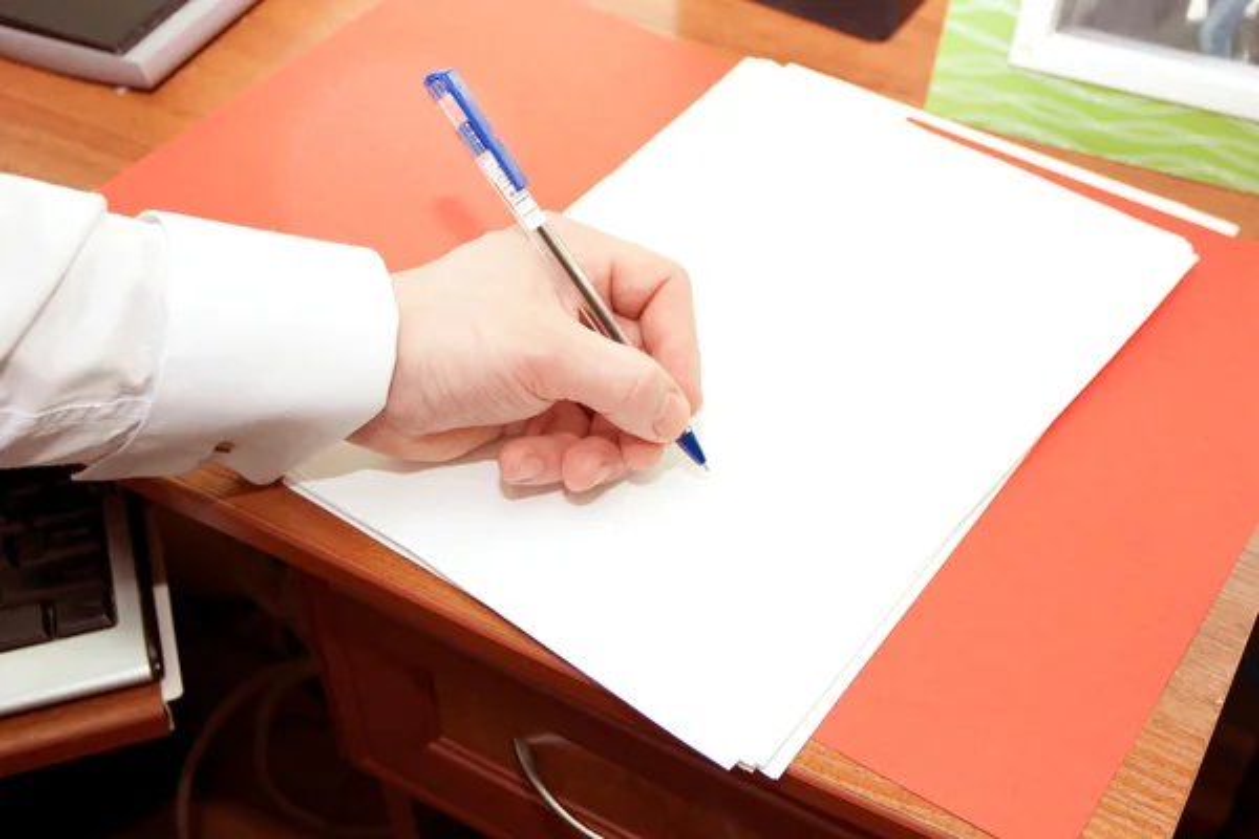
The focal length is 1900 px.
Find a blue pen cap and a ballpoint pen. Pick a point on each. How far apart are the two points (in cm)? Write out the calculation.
Blue pen cap: pixel (471, 122), depth ≈ 64.2 cm
Ballpoint pen: pixel (529, 208), depth ≈ 63.3 cm
Difference across the image ≈ 3.6 cm
Depth difference = 64.2 - 63.3 = 0.9 cm
Straight-line distance = √(difference across the image² + depth difference²) = √(3.6² + 0.9²) = 3.7 cm
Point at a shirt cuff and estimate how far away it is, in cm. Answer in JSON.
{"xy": [259, 353], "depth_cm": 60.7}
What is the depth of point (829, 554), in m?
0.60
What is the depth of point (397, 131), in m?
0.75
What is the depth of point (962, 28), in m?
0.73
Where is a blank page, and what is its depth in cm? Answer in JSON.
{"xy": [800, 407], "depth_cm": 63.9}
